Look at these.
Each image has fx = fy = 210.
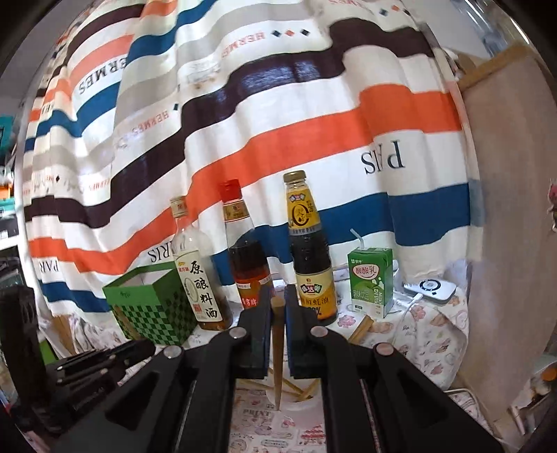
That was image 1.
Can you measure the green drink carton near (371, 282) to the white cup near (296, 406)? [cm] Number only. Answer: 21.4
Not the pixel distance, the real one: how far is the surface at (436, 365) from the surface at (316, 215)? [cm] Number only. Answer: 41.4
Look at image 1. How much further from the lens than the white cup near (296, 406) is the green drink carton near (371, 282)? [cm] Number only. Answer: 8.4
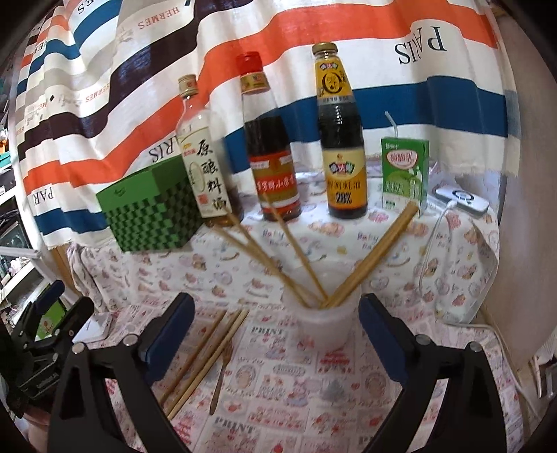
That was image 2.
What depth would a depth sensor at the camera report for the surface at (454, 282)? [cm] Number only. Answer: 28.9
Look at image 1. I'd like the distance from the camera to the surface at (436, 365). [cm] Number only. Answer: 29.3
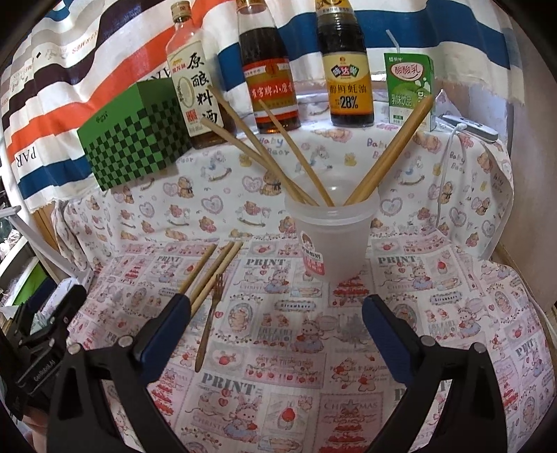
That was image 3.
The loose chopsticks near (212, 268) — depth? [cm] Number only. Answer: 28.3
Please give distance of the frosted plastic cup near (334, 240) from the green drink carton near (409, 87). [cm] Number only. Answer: 22.8
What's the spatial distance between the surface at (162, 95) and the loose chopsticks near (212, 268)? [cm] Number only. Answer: 26.2
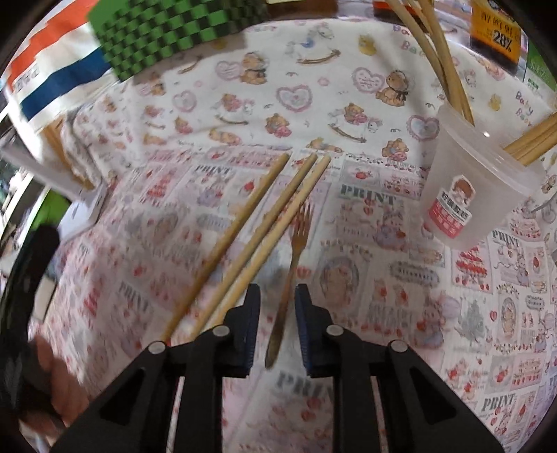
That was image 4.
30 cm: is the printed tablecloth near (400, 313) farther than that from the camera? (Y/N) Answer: N
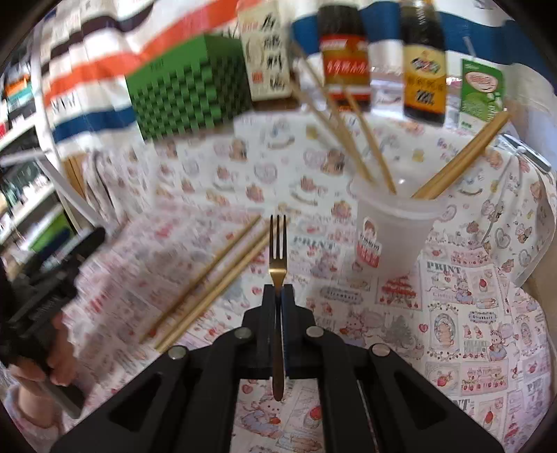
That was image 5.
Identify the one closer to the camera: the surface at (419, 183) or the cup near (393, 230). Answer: cup near (393, 230)
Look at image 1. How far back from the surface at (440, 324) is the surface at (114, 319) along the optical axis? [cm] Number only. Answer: 15.4
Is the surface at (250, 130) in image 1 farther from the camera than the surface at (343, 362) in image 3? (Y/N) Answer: Y
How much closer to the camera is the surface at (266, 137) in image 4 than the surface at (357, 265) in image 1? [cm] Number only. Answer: 8.0
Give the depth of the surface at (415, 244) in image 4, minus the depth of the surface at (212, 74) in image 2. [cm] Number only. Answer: -9.5
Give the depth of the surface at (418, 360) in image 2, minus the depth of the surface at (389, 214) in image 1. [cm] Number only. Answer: -24.9
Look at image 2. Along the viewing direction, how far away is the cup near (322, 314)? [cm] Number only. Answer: 21.4
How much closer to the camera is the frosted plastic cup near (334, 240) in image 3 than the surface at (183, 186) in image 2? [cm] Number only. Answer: 12.6
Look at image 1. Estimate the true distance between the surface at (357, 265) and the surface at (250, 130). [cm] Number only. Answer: 26.6
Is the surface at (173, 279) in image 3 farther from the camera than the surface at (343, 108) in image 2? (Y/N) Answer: Y
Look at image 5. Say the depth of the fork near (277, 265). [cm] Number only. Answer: 12.7
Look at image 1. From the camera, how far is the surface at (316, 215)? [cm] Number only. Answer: 29.9
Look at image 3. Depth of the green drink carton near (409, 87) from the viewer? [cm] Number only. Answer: 18.5
